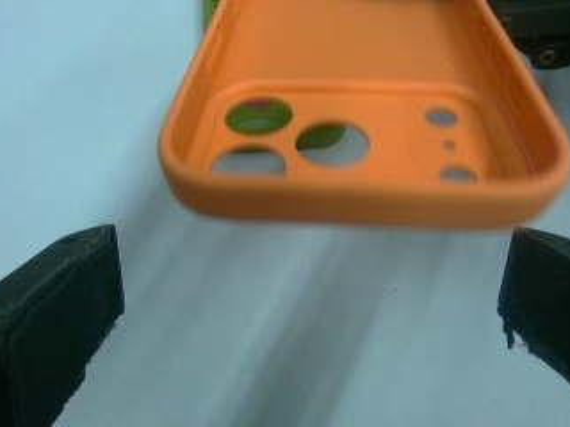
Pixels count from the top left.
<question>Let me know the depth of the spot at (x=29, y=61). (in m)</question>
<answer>0.224 meters</answer>
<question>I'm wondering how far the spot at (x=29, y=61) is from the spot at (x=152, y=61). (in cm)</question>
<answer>7.2 centimeters</answer>
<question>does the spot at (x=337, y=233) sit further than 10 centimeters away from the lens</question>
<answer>yes</answer>
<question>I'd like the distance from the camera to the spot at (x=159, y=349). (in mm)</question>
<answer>160 millimeters</answer>
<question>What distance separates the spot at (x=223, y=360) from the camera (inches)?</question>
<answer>6.3 inches</answer>
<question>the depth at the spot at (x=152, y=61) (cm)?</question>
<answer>23.0 centimeters</answer>
